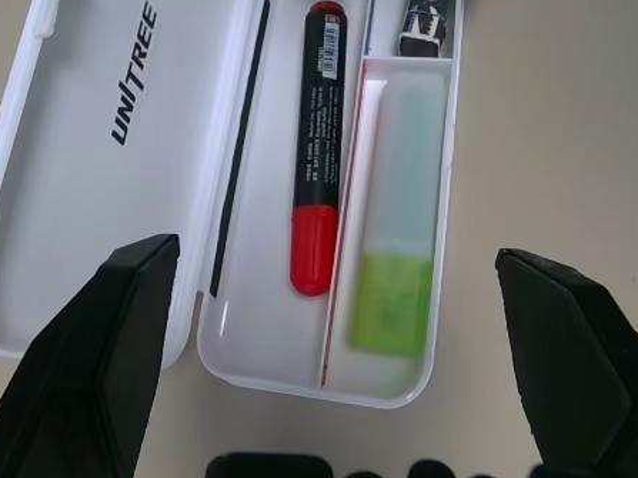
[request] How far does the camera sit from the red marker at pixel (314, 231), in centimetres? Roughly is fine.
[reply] 21 centimetres
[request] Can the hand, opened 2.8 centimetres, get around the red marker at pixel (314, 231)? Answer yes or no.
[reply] yes
